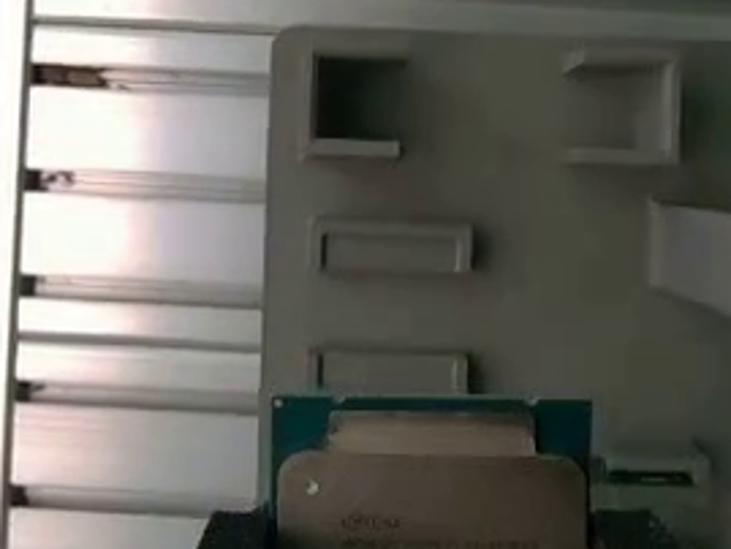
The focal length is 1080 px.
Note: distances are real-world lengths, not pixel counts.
What is the distance between pixel (33, 327) and pixel (381, 436), measured point to point?
Answer:
29 cm
Based on this photo, what's the distance between pixel (110, 164) and pixel (400, 33)?
Answer:
12 cm
quick q: pixel (417, 229) under 84 cm from the cam?
Answer:
yep
How far is pixel (414, 536) from me, looking through this camera?
Answer:
15 cm
Guess how far pixel (702, 180) is from the lens.
Answer:
40 cm
